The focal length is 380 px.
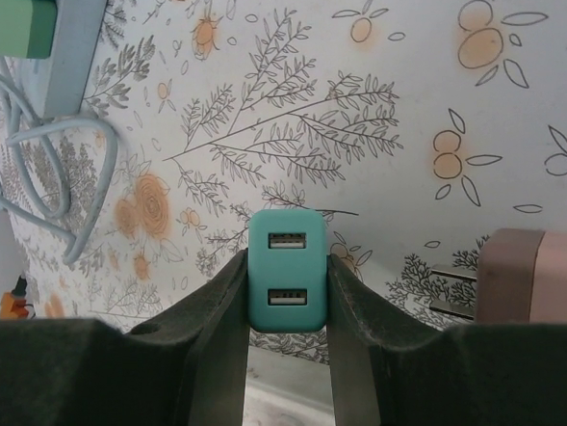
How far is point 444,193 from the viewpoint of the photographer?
129mm

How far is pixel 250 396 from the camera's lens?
17.6cm

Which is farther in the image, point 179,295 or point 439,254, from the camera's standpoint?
point 179,295

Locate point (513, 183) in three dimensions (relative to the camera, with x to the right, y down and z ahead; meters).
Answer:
(0.071, -0.009, 0.115)

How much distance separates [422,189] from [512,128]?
0.034 meters

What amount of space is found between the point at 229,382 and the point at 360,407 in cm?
3.5

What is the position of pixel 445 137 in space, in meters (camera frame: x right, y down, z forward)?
(0.054, -0.025, 0.125)

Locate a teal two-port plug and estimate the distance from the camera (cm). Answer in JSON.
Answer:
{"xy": [288, 270], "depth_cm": 12.2}

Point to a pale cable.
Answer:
(63, 194)

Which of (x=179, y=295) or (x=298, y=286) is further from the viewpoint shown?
(x=179, y=295)

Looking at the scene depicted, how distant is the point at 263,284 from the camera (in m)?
0.121

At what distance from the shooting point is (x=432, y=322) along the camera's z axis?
14.2cm

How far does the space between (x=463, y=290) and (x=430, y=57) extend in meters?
0.081

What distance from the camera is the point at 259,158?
0.184 metres

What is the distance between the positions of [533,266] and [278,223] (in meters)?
0.072

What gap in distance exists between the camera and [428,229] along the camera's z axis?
136 mm

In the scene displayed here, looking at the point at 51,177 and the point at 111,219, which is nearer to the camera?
the point at 111,219

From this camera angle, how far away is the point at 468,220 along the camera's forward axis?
12.6 cm

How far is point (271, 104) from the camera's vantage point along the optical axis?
0.172 metres
